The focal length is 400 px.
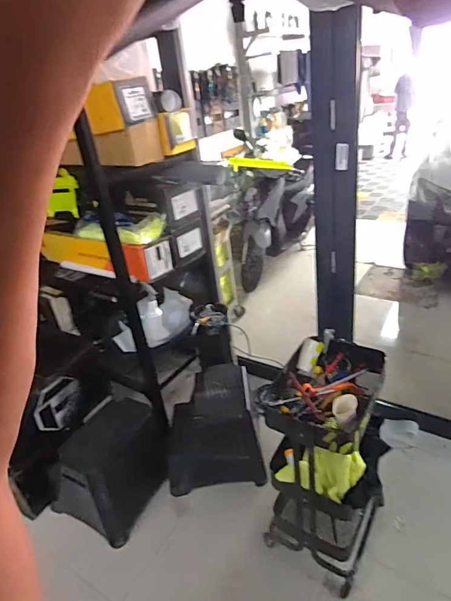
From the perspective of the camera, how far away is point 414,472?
6.297 ft

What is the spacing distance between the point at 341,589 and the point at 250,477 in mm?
547

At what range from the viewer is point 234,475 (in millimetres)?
1852

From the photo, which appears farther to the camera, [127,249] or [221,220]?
[221,220]

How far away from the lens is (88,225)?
1867 mm

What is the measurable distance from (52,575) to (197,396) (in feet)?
2.99

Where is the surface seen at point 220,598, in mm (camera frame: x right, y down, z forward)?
(-22, 1289, 1762)

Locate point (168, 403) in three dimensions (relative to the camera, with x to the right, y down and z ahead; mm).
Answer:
(-318, 575, 2244)

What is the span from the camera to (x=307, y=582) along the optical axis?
1.58 metres

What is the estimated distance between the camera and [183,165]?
1.81m

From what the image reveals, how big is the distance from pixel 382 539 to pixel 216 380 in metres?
0.95

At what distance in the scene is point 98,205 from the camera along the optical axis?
1.55m

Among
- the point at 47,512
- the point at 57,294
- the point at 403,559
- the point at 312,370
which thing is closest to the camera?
the point at 312,370

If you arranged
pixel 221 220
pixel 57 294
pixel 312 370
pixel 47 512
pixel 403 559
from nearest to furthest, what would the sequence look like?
pixel 312 370 < pixel 403 559 < pixel 47 512 < pixel 57 294 < pixel 221 220

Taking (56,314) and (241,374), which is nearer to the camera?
(241,374)

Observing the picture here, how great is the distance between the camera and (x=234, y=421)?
1.82m

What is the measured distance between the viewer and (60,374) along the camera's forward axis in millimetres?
1820

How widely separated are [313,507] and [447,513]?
893 mm

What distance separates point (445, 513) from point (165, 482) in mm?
1296

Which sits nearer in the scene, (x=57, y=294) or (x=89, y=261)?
(x=89, y=261)

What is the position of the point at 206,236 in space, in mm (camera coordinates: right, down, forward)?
(-104, -345, 2137)

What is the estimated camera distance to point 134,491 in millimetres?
1829

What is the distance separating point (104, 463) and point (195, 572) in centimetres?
62.0
